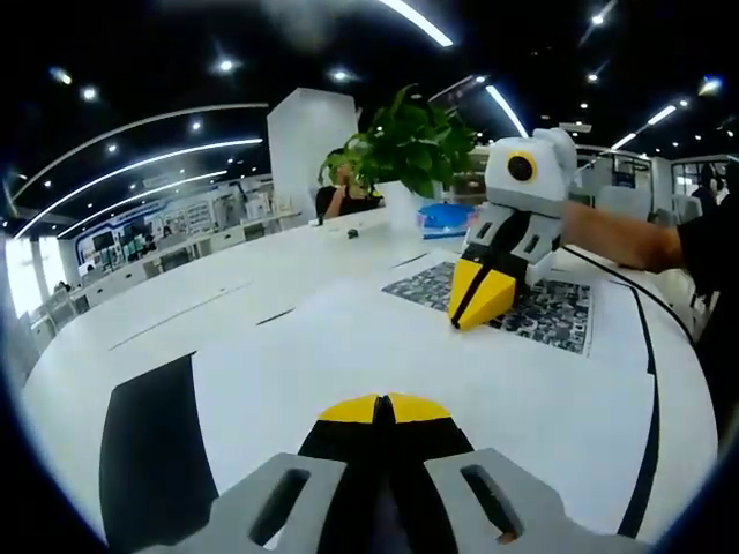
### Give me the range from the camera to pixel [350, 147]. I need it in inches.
approx. 21.2 inches

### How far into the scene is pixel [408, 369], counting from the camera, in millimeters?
approx. 144 millimeters

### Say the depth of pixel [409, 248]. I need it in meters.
approx. 0.427 meters

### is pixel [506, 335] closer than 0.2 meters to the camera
yep

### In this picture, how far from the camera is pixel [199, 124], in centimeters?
approx. 257.0 centimeters

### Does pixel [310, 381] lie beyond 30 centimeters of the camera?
nope

